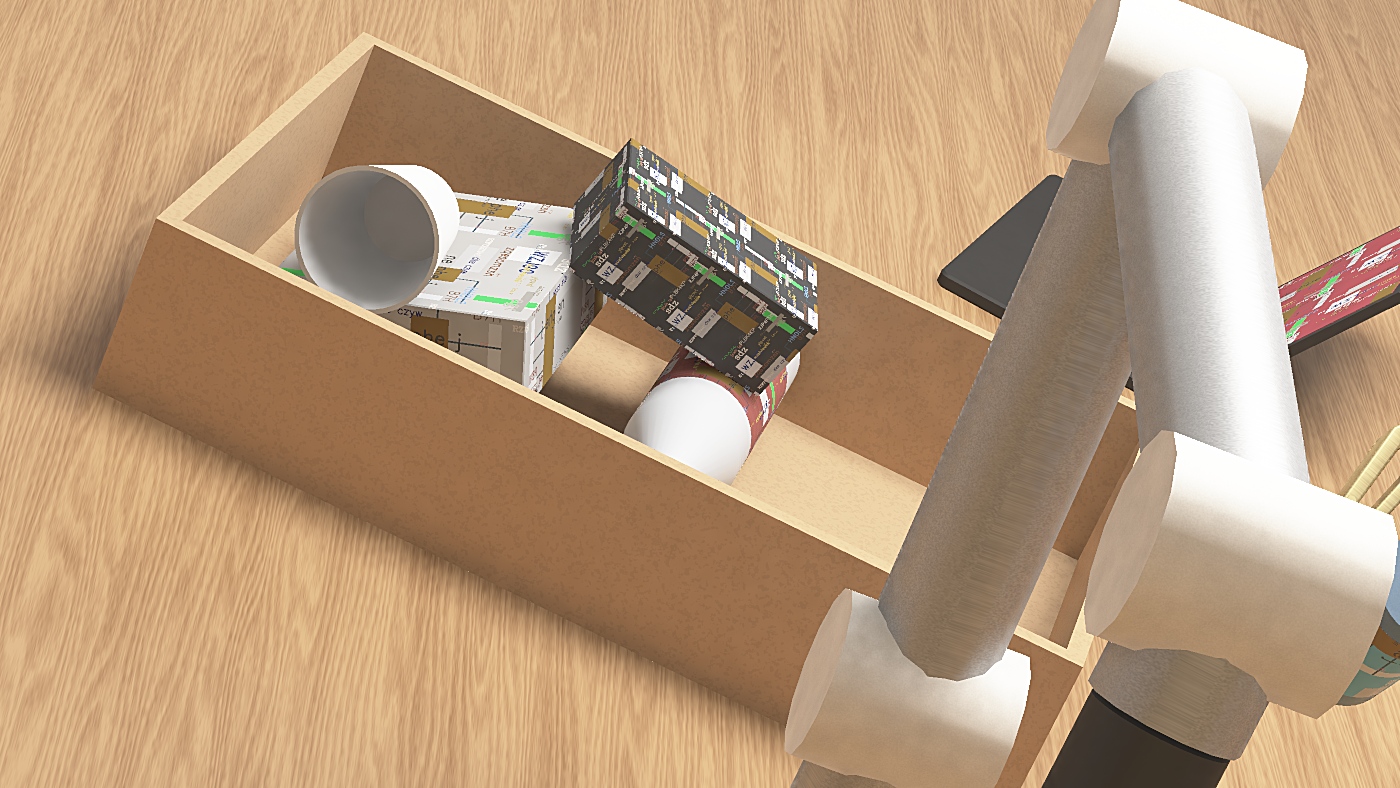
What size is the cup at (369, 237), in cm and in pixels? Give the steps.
Physical span: about 9.3 cm
Opposite edges: (340, 296), (406, 165)
Span in the image = sqrt((406 - 340)^2 + (296 - 165)^2) = 147 px
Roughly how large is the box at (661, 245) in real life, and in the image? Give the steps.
Physical span: about 17.2 cm
Opposite edges: (584, 192), (805, 344)
Span in the image = sqrt((805 - 584)^2 + (344 - 192)^2) = 268 px
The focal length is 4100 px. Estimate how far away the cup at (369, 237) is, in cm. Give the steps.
Depth = focal length * physical span / span in the image = 4100 * 9.3 / 147 = 259.4 cm
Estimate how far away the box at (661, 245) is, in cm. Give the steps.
Depth = focal length * physical span / span in the image = 4100 * 17.2 / 268 = 263.1 cm
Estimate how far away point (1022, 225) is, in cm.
323.0
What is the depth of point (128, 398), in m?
2.445
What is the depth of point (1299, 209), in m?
3.550
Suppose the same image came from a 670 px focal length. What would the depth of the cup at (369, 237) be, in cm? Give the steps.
Depth = focal length * physical span / span in the image = 670 * 9.3 / 147 = 42.4 cm
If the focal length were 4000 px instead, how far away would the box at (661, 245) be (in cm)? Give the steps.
Depth = focal length * physical span / span in the image = 4000 * 17.2 / 268 = 256.7 cm
